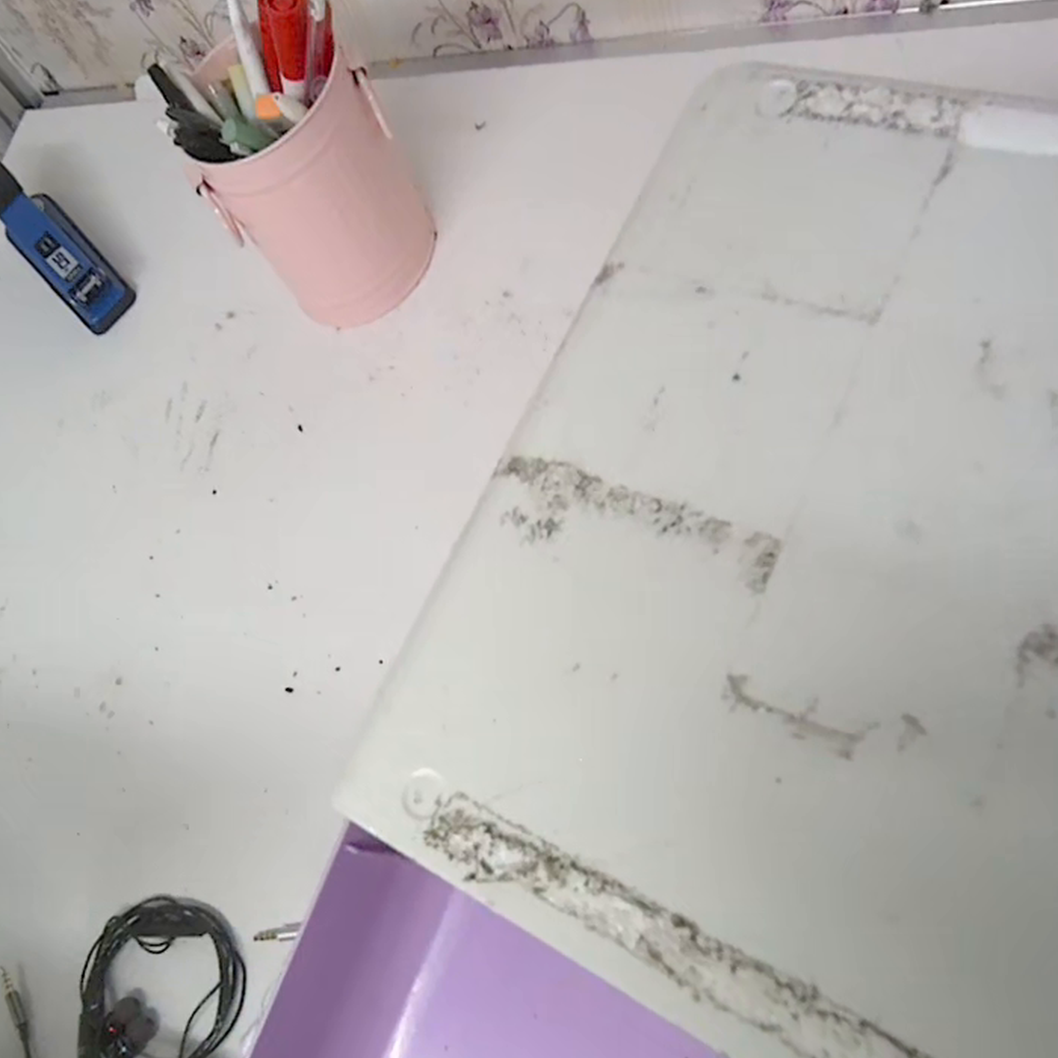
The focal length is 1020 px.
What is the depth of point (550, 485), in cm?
22.1
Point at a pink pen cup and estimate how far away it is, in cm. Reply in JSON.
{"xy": [325, 203], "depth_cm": 51.4}
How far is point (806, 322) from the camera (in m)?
0.211
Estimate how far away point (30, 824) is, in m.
0.532
